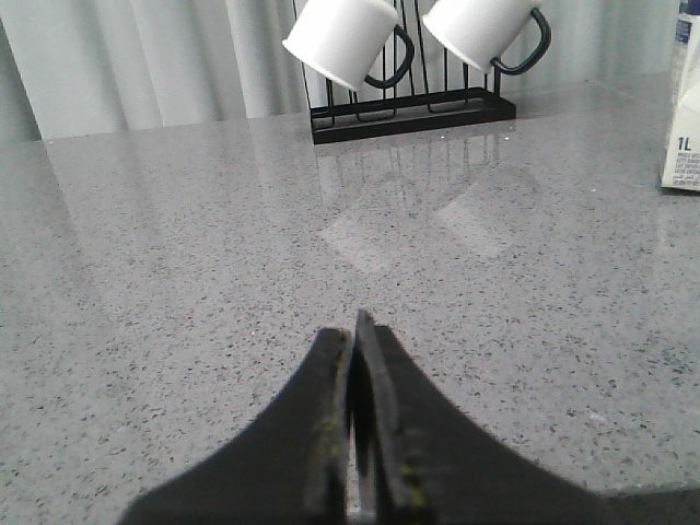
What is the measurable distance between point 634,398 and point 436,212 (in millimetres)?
199

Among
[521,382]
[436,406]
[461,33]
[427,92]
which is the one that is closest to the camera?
[436,406]

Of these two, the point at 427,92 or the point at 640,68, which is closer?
the point at 427,92

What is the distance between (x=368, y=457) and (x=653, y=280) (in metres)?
0.234

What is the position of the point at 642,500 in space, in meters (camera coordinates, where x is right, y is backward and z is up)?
(0.091, -0.169, -0.082)

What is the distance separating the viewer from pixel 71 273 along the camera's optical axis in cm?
35.5

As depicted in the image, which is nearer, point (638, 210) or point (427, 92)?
point (638, 210)

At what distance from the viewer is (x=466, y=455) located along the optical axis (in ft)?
0.222

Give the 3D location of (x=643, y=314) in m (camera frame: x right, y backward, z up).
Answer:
(0.135, -0.249, -0.035)

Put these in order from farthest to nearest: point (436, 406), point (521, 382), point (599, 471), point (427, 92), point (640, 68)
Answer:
point (640, 68) → point (427, 92) → point (521, 382) → point (599, 471) → point (436, 406)

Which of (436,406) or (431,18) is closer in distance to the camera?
(436,406)

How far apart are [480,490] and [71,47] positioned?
2.618 feet

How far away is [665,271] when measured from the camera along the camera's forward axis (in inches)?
10.99

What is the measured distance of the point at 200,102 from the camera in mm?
743

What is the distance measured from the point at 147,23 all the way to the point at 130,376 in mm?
581

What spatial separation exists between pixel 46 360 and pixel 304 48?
0.365 metres

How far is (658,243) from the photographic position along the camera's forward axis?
306 mm

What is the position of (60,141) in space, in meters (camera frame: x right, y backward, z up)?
(-0.395, -0.736, 0.131)

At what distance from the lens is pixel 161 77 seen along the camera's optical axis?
28.53 inches

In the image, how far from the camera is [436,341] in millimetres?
247

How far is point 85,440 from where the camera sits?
215 mm

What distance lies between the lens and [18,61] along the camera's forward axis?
2.338 feet

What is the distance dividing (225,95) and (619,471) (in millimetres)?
686
